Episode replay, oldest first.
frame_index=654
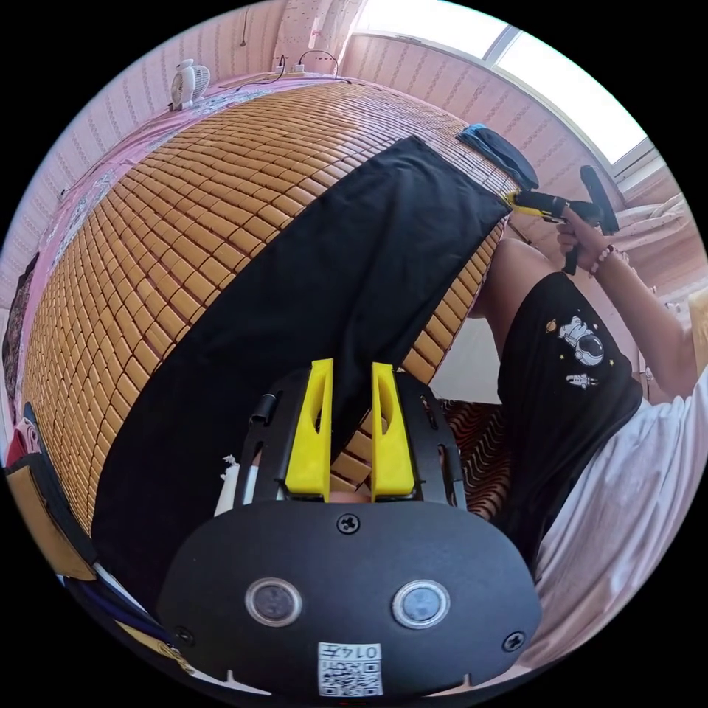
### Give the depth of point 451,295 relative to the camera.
From the lens, point 451,295 is about 9.7 inches away.

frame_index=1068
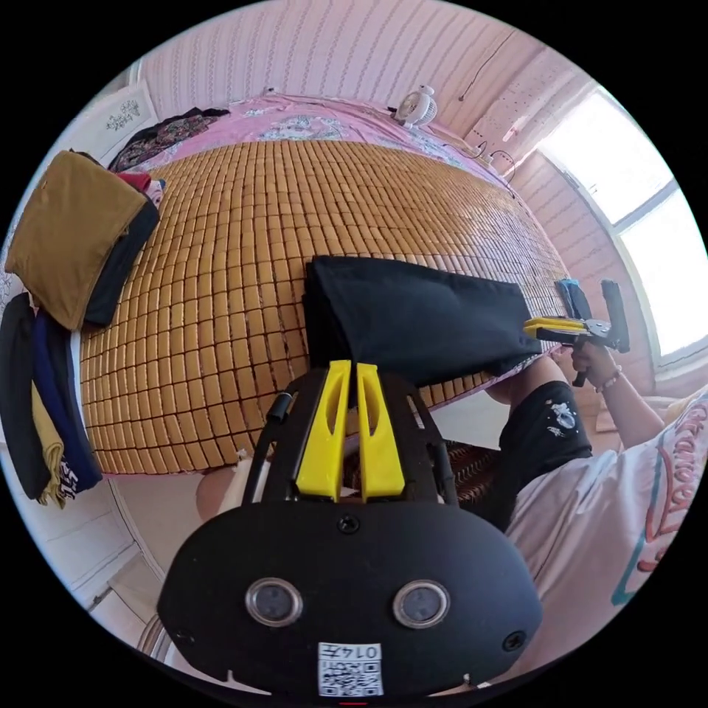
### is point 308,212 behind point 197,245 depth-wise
Yes.

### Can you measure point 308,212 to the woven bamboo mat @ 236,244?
Going straight from point 308,212 to the woven bamboo mat @ 236,244 covers 6.5 inches.

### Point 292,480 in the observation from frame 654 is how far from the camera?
Looking through the camera, point 292,480 in the observation from frame 654 is about 2.4 inches away.

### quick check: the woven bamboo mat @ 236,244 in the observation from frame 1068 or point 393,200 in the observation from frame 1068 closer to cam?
Between the woven bamboo mat @ 236,244 in the observation from frame 1068 and point 393,200 in the observation from frame 1068, the one closer to the camera is the woven bamboo mat @ 236,244 in the observation from frame 1068.

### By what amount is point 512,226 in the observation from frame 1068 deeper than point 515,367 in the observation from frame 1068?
The distance from the camera to point 512,226 in the observation from frame 1068 minus the distance to point 515,367 in the observation from frame 1068 comes out to 7.2 inches.

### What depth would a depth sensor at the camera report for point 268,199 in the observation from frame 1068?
The distance between the lens and point 268,199 in the observation from frame 1068 is 13.6 inches.

